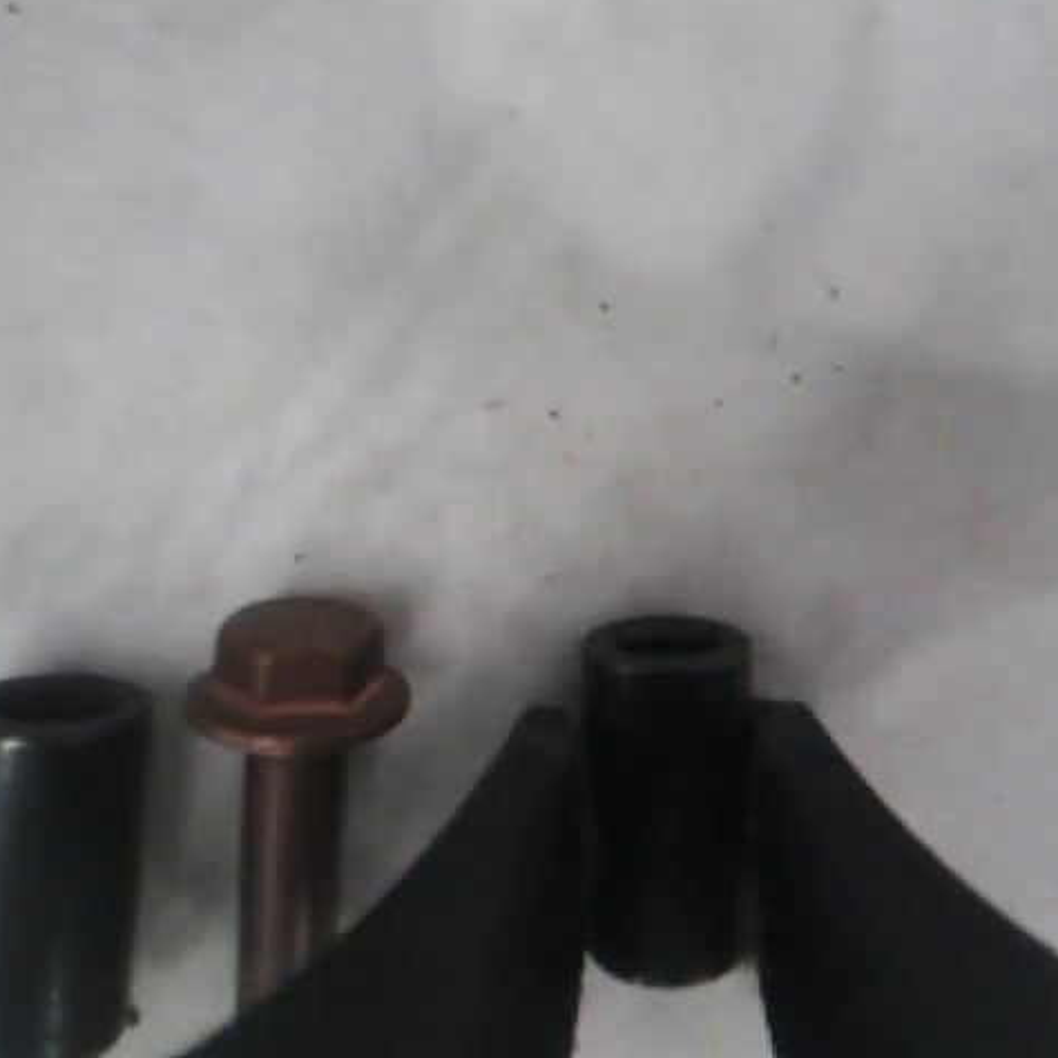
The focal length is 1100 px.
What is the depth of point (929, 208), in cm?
13.9
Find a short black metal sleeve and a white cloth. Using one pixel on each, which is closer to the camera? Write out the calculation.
Short black metal sleeve: pixel (664, 858), depth ≈ 10.9 cm
White cloth: pixel (831, 255), depth ≈ 13.6 cm
Comparison: 10.9 < 13.6
Answer: short black metal sleeve
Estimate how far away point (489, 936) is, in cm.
7.4
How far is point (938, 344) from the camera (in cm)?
14.1
